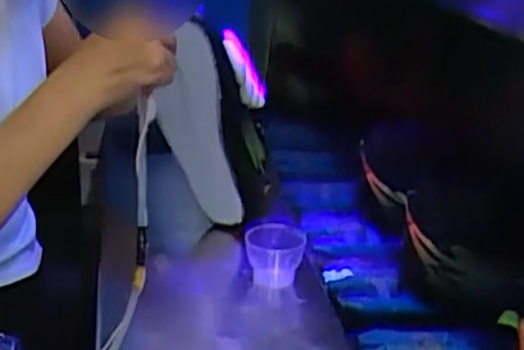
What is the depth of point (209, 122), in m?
0.839
